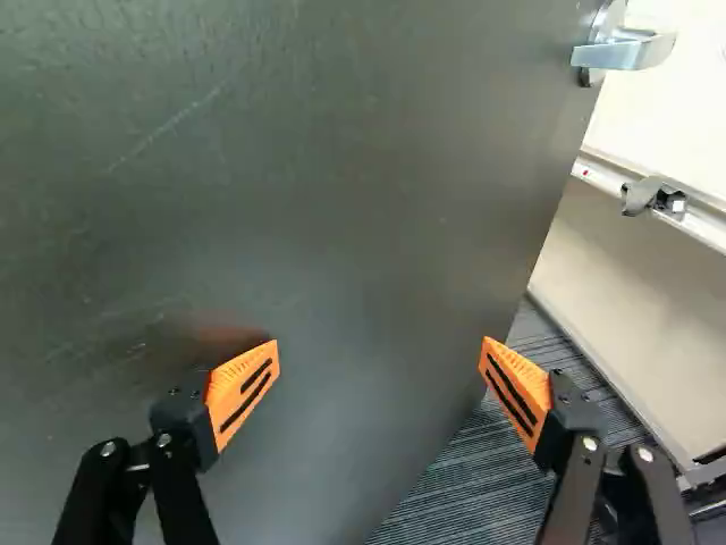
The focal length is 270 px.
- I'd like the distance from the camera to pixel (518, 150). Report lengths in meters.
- About 0.299 metres
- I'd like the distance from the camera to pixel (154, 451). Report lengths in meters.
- About 0.099 metres
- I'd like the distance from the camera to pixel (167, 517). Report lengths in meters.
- About 0.079 metres
